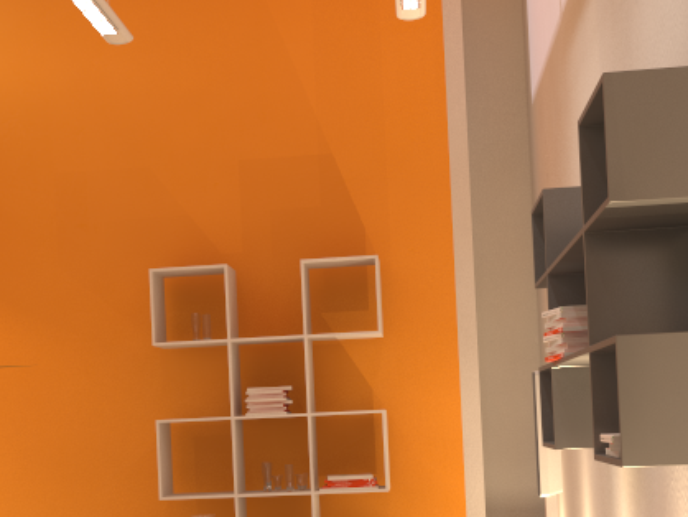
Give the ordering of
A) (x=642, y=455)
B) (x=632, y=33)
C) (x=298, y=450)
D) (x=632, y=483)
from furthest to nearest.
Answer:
1. (x=298, y=450)
2. (x=632, y=483)
3. (x=632, y=33)
4. (x=642, y=455)

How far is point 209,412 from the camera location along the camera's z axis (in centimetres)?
784

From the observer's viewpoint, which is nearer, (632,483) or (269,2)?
(632,483)

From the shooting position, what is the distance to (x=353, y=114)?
314 inches

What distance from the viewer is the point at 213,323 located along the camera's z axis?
25.9 ft

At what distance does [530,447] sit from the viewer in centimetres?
823

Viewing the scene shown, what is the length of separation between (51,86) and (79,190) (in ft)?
1.97

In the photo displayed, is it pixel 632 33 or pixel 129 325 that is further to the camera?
pixel 129 325

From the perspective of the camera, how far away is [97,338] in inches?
312

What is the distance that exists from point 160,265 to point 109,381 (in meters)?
0.69

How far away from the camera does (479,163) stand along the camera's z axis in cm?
841

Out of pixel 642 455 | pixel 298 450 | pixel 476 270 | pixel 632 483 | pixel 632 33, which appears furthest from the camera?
pixel 476 270

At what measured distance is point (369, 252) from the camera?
789 centimetres

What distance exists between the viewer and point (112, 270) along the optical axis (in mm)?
7955

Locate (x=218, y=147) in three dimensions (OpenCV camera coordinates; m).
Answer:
(-0.69, -0.60, 8.00)

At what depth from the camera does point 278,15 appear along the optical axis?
8.05m

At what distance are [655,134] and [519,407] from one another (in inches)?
211

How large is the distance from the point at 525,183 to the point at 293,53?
4.93ft

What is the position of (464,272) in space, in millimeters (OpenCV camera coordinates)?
(635, 79, 7849)

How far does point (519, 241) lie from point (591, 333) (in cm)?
493

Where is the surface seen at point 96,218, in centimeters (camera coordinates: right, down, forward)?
(-136, -22, 799)

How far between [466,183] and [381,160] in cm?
47
